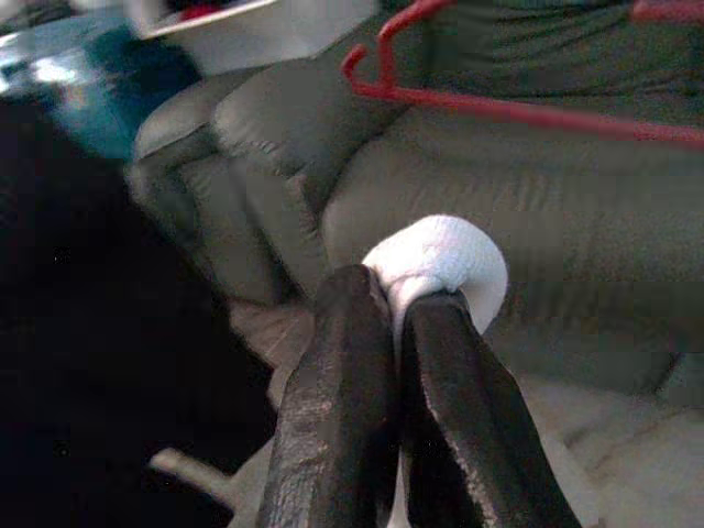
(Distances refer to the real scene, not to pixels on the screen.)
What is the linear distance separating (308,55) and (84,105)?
16.79 inches

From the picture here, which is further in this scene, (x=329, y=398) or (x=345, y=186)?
(x=345, y=186)

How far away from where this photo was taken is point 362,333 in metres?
0.07

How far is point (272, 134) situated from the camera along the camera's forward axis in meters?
0.64

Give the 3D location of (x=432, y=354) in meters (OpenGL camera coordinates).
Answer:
(0.011, -0.013, -0.065)

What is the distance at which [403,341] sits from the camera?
0.07m

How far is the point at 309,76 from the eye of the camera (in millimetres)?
710

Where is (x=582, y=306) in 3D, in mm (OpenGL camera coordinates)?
(277, -52, -538)

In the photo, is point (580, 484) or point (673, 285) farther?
point (580, 484)

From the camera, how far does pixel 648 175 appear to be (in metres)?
0.57

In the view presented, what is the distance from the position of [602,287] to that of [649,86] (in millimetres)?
502

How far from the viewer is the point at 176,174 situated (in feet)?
2.54

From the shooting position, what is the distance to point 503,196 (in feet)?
1.90

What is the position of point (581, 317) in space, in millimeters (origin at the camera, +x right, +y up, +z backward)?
(282, -67, -549)

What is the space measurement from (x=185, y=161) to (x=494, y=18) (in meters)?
0.62

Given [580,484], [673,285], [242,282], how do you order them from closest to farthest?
[673,285]
[580,484]
[242,282]

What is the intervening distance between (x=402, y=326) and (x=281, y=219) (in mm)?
669

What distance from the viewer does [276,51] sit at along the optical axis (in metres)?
0.75

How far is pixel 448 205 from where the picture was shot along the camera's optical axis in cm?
59.5

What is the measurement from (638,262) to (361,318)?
0.52 metres

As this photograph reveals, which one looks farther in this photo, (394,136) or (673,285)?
(394,136)

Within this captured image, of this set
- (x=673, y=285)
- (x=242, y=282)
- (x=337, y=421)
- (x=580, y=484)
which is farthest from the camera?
(x=242, y=282)

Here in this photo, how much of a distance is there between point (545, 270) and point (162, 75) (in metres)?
0.75
